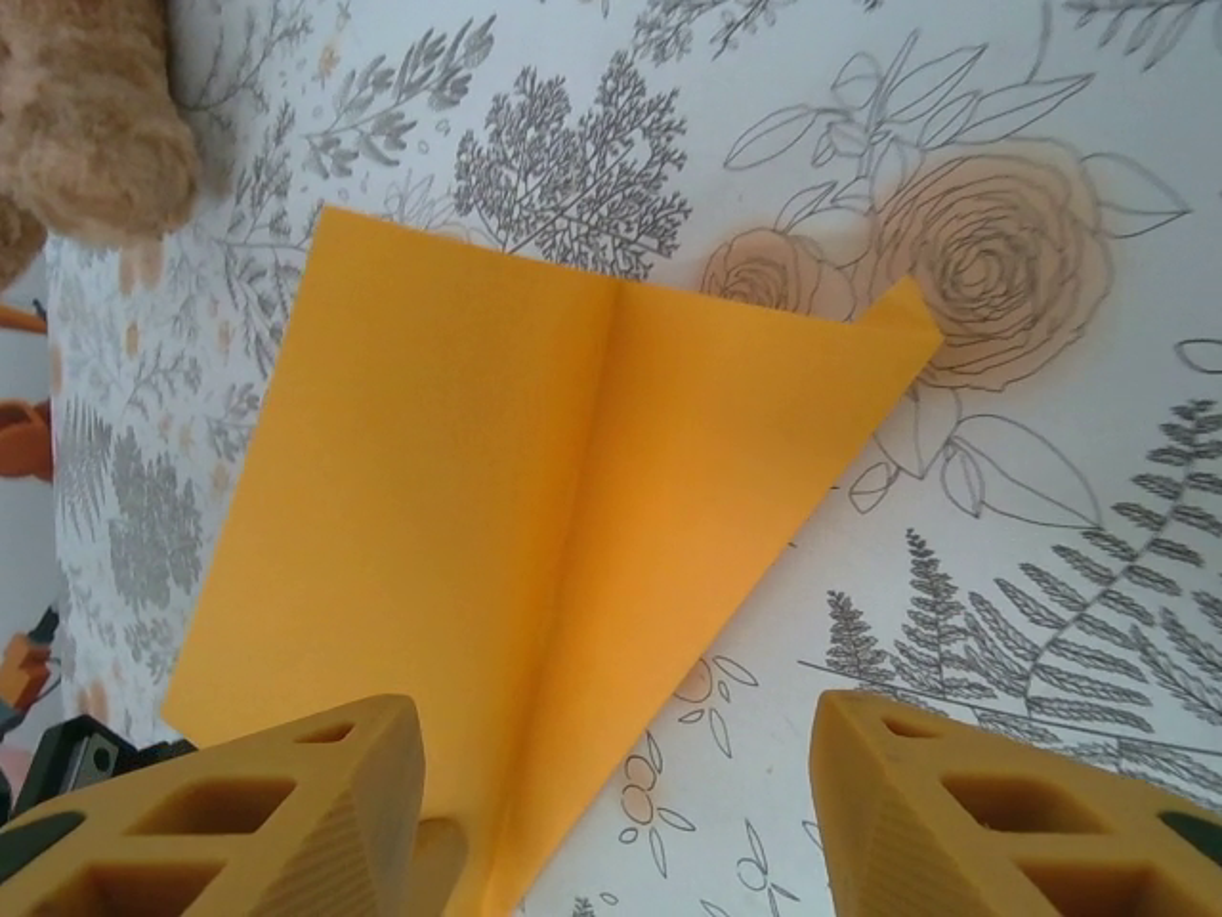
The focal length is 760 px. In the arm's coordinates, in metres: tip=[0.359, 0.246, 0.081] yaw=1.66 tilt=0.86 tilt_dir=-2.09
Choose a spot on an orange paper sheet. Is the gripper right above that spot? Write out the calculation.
Orange paper sheet: at (524, 467)
Spot straight below the gripper: (852, 635)
Error right in the image ≈ -0.055 m
Error up in the image ≈ 0.031 m
Image right, in the arm's axes = (cos(yaw), sin(yaw)) = (cos(1.66), sin(1.66)) = (-0.089, 0.996)
Image up, in the arm's axes = (-sin(yaw), cos(yaw)) = (-0.996, -0.089)
Move = error right · image right + error up · image up = -0.055 · (-0.089, 0.996) + 0.031 · (-0.996, -0.089) = (-0.026, -0.058) m
New position = tip + move = (0.359, 0.246) + (-0.026, -0.058) = (0.333, 0.188) m
Distance to move = √((-0.026)² + (-0.058)²) = 0.064 m
Lined up (within 0.02 m)? 0.064 ≥ 0.02, so no
